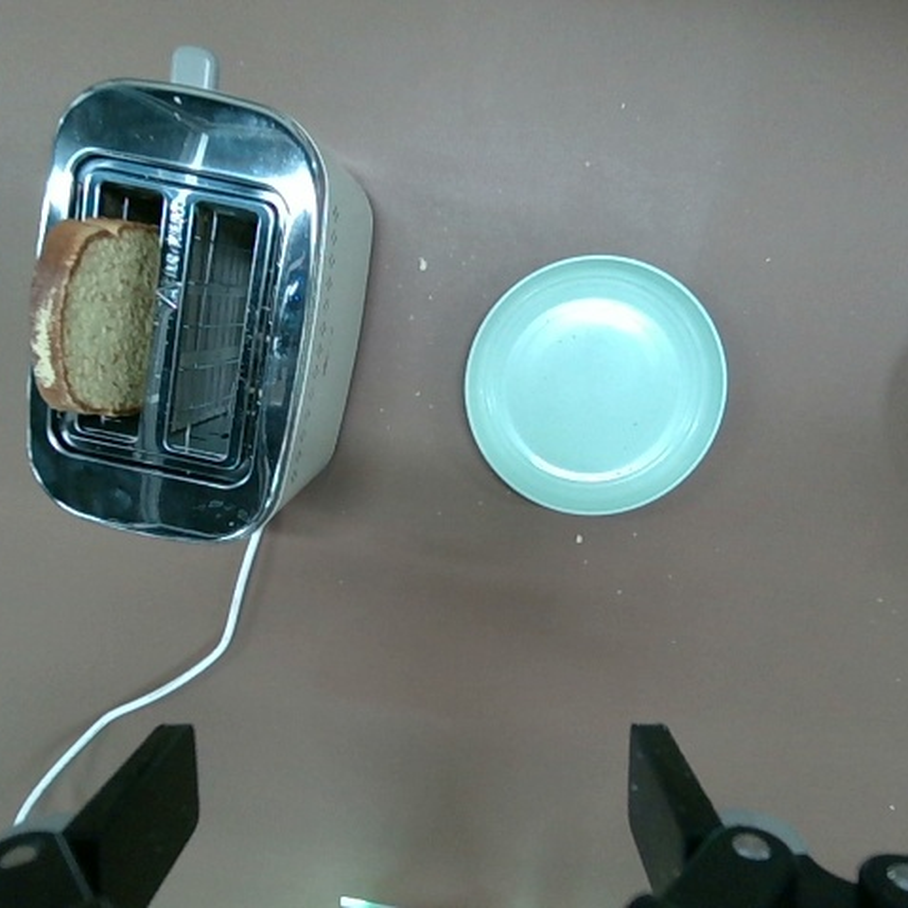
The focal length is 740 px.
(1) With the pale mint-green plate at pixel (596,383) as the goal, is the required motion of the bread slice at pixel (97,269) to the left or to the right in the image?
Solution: Right
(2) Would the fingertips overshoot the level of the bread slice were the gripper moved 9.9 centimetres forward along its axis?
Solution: Nope
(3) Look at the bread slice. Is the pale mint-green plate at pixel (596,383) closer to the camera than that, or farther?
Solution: Farther
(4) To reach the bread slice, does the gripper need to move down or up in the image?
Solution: Up
